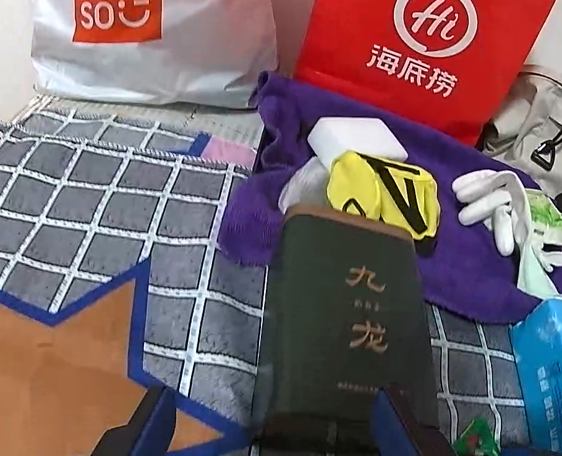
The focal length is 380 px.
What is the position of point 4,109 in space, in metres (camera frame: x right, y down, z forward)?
(-0.470, -0.232, 0.512)

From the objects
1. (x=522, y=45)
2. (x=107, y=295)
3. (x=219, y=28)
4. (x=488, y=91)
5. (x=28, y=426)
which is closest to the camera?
(x=28, y=426)

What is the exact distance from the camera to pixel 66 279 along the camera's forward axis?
0.204m

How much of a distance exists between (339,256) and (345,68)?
0.851 feet

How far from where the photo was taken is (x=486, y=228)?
343 mm

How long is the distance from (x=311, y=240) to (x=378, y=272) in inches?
1.48

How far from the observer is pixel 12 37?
42.3cm

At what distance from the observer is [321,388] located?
0.138m

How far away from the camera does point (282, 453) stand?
0.169m

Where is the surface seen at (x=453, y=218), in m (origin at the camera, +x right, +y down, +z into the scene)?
(0.166, -0.014, 0.341)

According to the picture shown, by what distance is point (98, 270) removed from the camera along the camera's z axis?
0.707 feet

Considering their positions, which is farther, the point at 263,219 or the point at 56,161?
the point at 56,161

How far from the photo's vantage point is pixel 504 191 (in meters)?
0.310

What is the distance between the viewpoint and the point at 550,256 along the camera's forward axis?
0.292 m

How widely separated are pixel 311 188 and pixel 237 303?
107mm

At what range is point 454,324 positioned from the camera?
0.846 feet

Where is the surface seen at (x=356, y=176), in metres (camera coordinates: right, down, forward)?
(0.053, -0.037, 0.264)

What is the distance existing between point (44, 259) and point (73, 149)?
0.111 meters

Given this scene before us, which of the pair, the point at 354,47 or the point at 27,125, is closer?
the point at 27,125

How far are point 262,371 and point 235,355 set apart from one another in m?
0.028

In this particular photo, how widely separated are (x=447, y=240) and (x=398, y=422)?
0.258m

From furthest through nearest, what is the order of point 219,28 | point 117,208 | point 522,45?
1. point 522,45
2. point 219,28
3. point 117,208

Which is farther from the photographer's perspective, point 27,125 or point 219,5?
point 27,125
